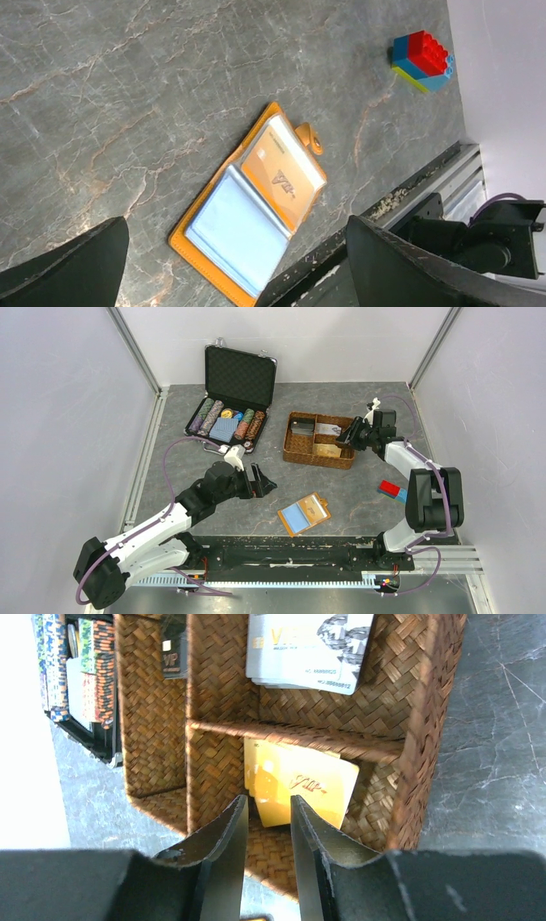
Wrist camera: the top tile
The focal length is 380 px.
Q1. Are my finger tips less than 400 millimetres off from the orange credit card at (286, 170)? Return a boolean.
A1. True

